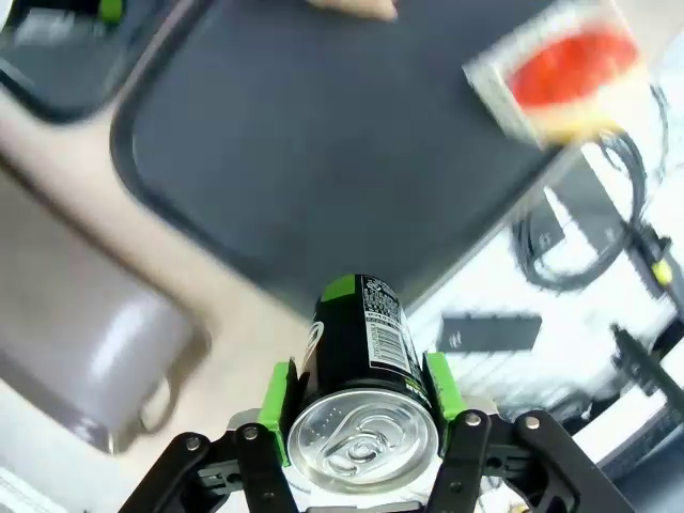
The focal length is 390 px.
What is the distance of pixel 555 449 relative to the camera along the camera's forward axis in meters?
0.081

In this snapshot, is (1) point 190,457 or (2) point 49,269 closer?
(1) point 190,457

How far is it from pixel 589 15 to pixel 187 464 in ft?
0.984

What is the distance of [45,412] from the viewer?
0.352 metres

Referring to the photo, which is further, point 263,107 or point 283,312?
point 283,312

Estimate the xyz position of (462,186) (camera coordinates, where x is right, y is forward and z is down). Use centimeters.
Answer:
(8.7, 26.9, -5.5)

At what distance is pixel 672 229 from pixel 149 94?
701 millimetres

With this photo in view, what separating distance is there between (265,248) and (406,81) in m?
0.156

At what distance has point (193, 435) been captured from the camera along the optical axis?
9.9cm

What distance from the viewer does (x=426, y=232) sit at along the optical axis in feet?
0.933

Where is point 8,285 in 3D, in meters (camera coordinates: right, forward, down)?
(-0.343, 0.291, 0.025)

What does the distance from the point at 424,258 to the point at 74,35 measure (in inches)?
12.64

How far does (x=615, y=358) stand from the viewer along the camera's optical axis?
1.751 feet

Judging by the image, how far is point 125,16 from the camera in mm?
200

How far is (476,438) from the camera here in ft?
0.299

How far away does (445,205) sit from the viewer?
10.83 inches

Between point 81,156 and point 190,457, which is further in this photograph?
point 81,156

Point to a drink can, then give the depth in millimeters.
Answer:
[361,352], 130 millimeters
